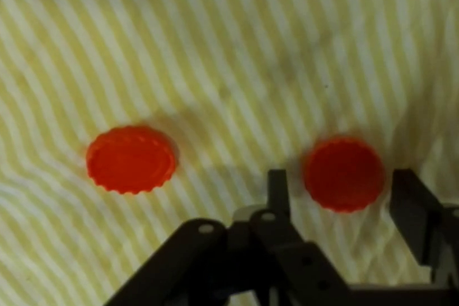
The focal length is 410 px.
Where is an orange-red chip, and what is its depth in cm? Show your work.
Location: (130, 154)
Edge pixels: (86, 160), (176, 160)
Apparent size = 176 - 86 = 90 px
Real size ~ 3.2 cm
Depth = focal length * real size / apparent size = 410 * 3.2 / 90 = 14.6 cm
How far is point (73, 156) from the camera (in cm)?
15.2
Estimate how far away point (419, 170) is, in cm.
15.5
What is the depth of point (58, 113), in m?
0.146
